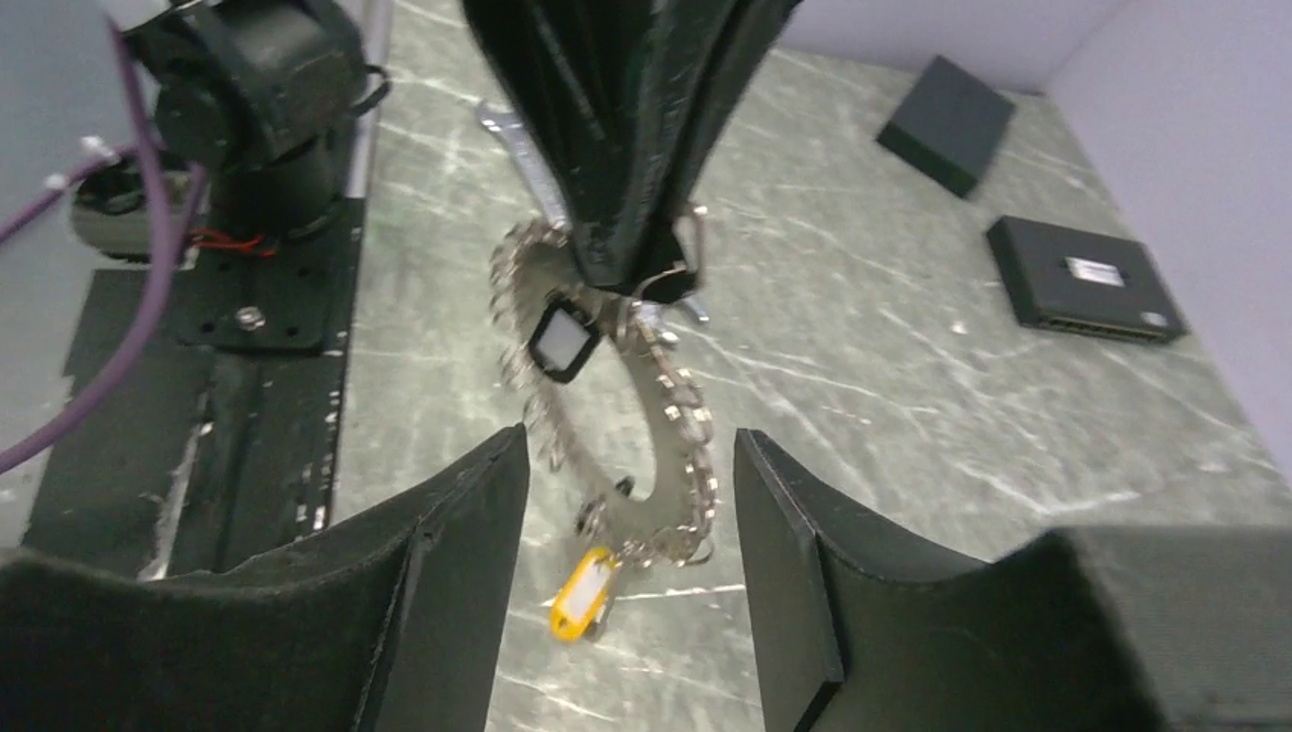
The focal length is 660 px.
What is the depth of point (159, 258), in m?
0.281
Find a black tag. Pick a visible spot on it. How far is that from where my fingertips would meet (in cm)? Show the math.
Where the fingertips would meet: pixel (632, 446), depth ≈ 14.9 cm
Black tag: pixel (562, 342), depth ≈ 20.9 cm
Ahead = object depth - fingertip depth = 20.9 - 14.9 = 6.0 cm
Right of the fingertips ≈ -2.4 cm
Down from the fingertips ≈ -2.5 cm
Straight-line distance = √(ahead² + right² + down²) = √(6.0² + (-2.4)² + (-2.5)²) = 6.9 cm
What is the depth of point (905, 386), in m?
0.470
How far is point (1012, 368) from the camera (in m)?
0.509
